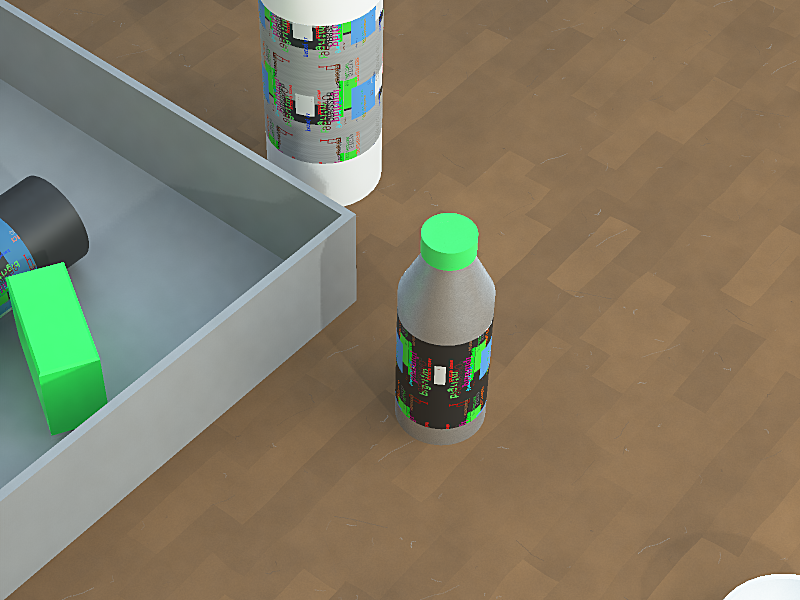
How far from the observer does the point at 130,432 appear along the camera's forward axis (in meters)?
0.910

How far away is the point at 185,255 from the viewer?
1063 millimetres

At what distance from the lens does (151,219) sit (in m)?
1.085

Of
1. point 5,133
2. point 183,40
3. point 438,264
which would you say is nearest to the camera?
point 438,264

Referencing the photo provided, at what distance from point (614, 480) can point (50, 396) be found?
1.053 feet

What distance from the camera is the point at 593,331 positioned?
1.029 metres

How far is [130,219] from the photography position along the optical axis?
108.4cm

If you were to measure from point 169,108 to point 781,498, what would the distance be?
1.441ft

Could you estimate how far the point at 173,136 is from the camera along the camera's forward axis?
1065mm

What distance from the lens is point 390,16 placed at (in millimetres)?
1236

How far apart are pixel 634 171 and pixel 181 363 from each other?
36.8 cm

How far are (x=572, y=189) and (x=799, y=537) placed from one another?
29.6 centimetres

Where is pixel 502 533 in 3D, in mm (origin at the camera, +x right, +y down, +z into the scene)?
(57, 129, 927)

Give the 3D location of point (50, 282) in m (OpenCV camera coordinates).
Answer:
(-0.202, -0.010, 0.970)

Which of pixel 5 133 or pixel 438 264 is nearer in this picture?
pixel 438 264

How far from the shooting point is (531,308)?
3.417 feet

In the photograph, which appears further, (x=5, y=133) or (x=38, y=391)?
(x=5, y=133)
